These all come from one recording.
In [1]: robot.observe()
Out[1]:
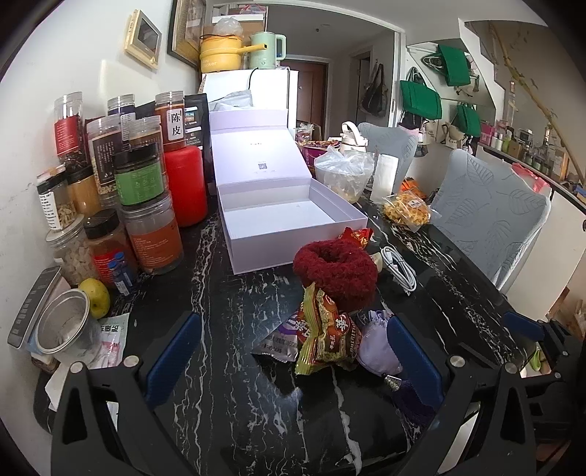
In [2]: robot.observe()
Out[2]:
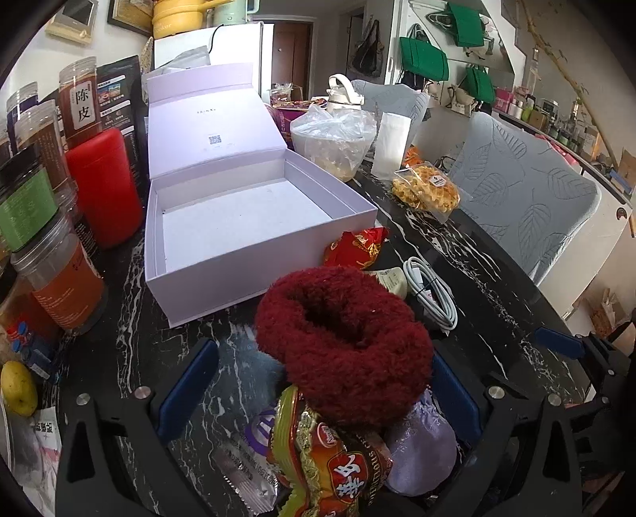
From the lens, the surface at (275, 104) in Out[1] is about 1.017 m away.
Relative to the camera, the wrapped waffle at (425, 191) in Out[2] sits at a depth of 0.319 m.
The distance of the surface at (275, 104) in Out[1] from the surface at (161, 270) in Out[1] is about 1.074 m.
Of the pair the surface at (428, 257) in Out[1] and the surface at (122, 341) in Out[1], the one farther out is the surface at (428, 257) in Out[1].
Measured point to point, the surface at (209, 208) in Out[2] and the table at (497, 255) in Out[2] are 0.436 m apart.
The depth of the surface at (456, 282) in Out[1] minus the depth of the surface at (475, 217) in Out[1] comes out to -0.222 m.
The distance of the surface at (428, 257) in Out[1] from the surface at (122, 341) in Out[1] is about 0.498 m.
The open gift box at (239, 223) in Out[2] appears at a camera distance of 0.296 m.
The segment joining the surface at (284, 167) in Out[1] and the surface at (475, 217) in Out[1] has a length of 0.606 m.
